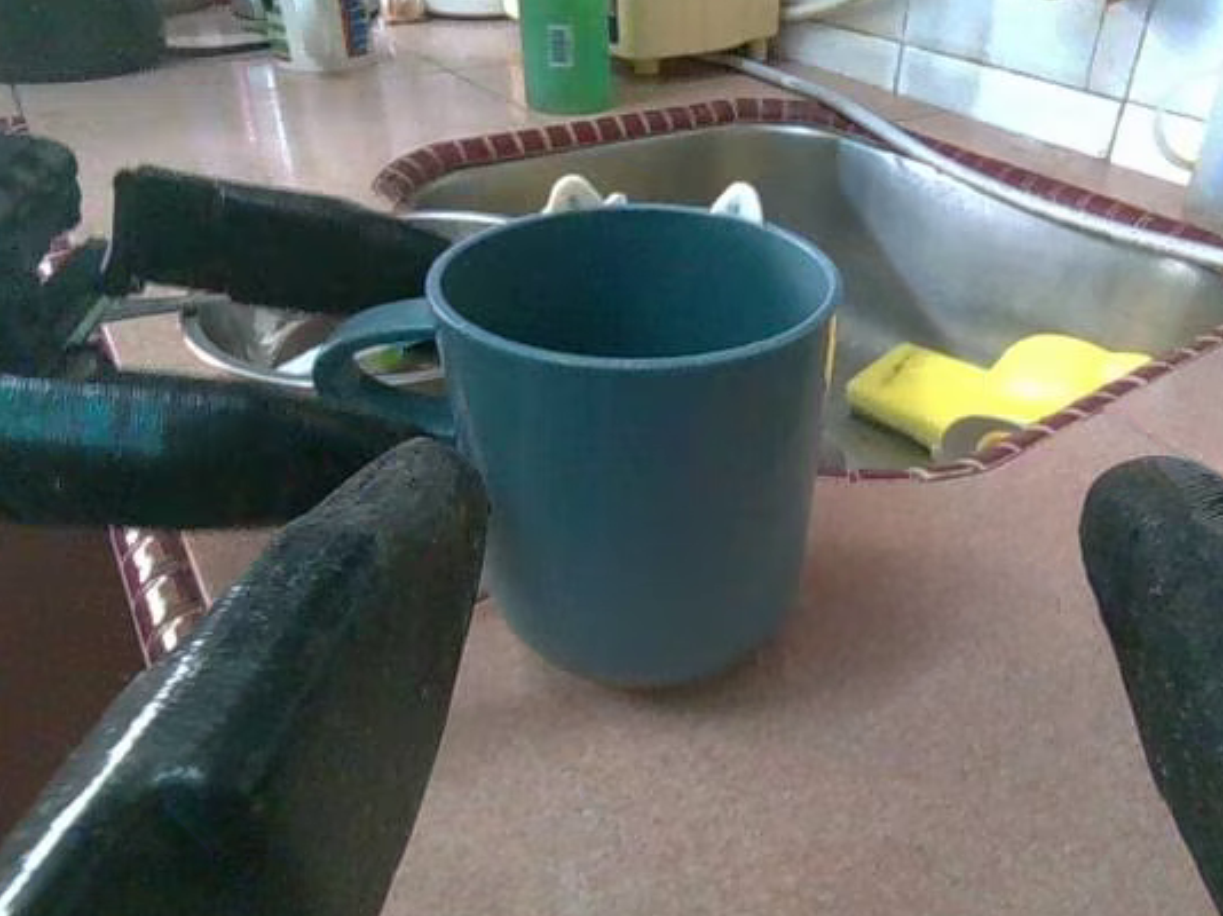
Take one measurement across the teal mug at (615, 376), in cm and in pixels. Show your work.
Actual size ≈ 10.8 cm
Opposite edges: (494, 229), (794, 593)
Size in pixels = sqrt((794 - 494)^2 + (593 - 229)^2) = 472 px
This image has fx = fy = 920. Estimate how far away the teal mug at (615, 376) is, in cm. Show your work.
Depth = focal length * actual size / size in pixels = 920 * 10.8 / 472 = 21.1 cm
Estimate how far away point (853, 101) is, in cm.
66.0
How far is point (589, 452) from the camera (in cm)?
16.5
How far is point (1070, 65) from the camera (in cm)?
59.7
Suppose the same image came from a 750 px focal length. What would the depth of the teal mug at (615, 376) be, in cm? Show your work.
Depth = focal length * actual size / size in pixels = 750 * 10.8 / 472 = 17.2 cm
